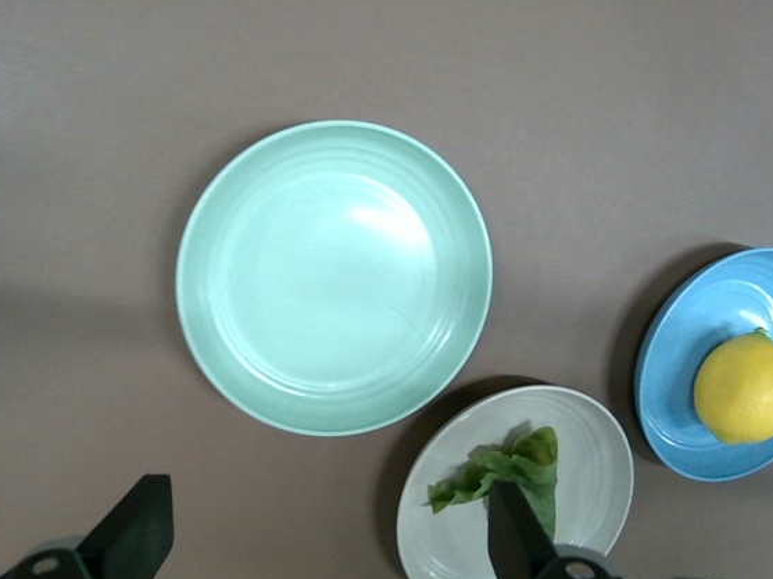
To line the gripper up with the blue plate at 751,289, it should move thirteen inches right and two inches up.
Horizontally, the lemon at 747,385 is offset from the gripper to the right.
The gap from the gripper tips to the mint-green plate at 335,267 is around eight inches.
Depth-wise, along the approach, the blue plate at 751,289 lies in front of the fingers by eleven inches.
